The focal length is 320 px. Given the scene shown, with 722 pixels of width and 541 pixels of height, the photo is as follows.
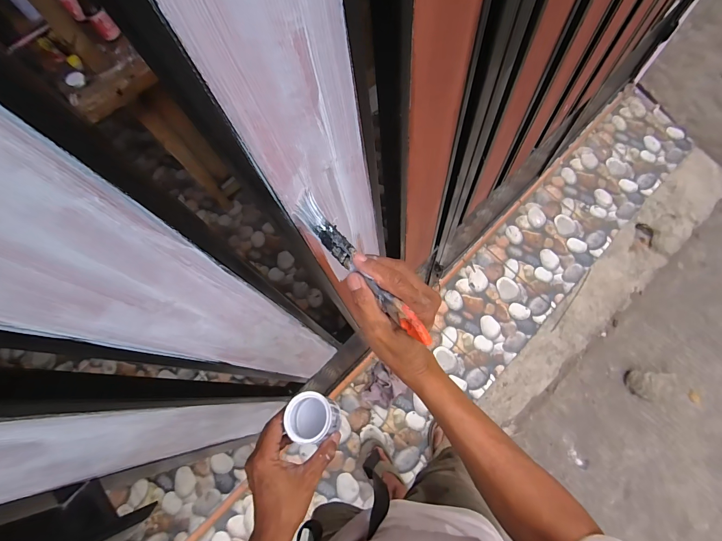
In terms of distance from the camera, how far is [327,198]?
32.3 cm

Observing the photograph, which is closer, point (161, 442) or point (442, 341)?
point (161, 442)

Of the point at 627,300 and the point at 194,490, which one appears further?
the point at 627,300

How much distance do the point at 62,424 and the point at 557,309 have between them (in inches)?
59.17

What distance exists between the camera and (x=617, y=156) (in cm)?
150.0

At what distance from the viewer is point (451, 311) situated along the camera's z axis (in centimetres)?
132.2

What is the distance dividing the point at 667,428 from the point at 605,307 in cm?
45.9

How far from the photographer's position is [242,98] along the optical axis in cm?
19.1

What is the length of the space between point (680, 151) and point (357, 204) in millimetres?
1890

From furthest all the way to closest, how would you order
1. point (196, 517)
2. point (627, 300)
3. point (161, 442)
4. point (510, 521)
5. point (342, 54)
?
1. point (627, 300)
2. point (196, 517)
3. point (161, 442)
4. point (510, 521)
5. point (342, 54)

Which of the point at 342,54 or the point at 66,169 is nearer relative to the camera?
the point at 66,169

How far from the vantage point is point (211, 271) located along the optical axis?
0.886 feet

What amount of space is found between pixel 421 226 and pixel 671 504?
1.361 metres

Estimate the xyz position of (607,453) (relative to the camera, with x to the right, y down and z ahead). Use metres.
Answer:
(0.889, 0.660, 1.155)

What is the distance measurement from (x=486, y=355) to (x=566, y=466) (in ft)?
1.519

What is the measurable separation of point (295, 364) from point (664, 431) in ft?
4.559

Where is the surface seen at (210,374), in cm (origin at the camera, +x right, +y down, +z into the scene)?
(-60.6, 42.0, 129.2)

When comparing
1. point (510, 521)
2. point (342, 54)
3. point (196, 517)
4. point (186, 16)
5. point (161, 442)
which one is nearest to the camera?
point (186, 16)

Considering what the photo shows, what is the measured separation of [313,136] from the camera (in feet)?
0.830

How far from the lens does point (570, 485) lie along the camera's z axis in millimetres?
1127

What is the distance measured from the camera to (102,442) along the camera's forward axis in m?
0.315

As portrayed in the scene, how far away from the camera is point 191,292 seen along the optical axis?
269mm

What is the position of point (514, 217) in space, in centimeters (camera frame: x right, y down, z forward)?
(68.7, -23.5, 143.0)
